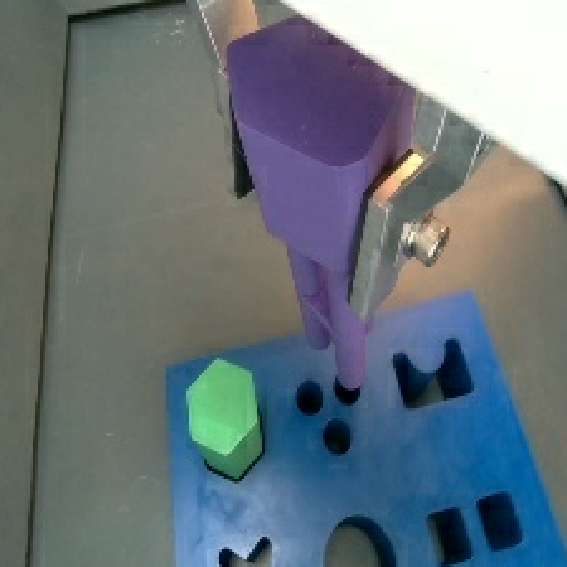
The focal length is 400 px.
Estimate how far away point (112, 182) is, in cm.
40.2
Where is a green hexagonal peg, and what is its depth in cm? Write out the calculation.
Pixel: (223, 409)
Endpoints: (189, 422), (257, 417)
Size in the image = sqrt((257 - 189)^2 + (422 - 417)^2) = 68 px
Actual size: about 3.7 cm
Depth = focal length * actual size / size in the image = 400 * 3.7 / 68 = 21.8 cm
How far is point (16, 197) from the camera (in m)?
0.357
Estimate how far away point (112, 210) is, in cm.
39.0
